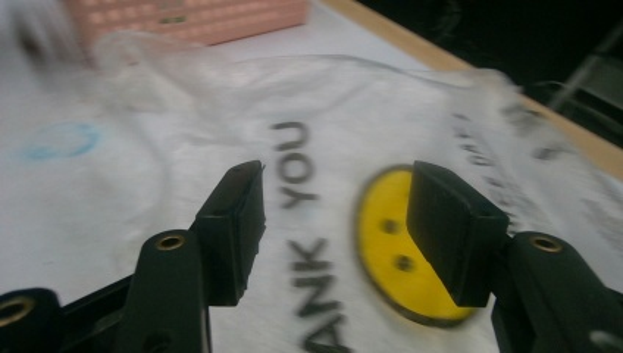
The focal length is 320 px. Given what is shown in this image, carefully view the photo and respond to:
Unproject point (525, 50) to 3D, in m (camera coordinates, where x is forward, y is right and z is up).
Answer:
(1.513, 1.023, 0.599)

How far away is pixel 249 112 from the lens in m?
0.31

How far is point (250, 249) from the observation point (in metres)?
0.09

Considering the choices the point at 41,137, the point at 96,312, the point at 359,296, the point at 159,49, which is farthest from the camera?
the point at 159,49

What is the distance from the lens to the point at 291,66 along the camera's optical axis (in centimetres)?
33.3

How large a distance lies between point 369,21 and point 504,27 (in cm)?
150.2

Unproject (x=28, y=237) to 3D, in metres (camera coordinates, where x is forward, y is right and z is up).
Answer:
(0.206, -0.183, -0.040)

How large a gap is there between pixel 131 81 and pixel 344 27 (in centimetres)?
29.0

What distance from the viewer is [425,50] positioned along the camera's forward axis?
471mm

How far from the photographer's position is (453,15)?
1675 mm

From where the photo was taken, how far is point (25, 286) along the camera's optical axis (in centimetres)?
18.8

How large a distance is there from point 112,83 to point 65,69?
54 mm

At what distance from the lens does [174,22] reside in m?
0.33

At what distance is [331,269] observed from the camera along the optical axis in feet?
0.70

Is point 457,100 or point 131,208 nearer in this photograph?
point 131,208

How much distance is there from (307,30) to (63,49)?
286mm

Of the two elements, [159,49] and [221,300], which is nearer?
[221,300]

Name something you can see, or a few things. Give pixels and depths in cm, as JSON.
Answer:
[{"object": "yellow smiley", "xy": [400, 243], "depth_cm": 22.4}]
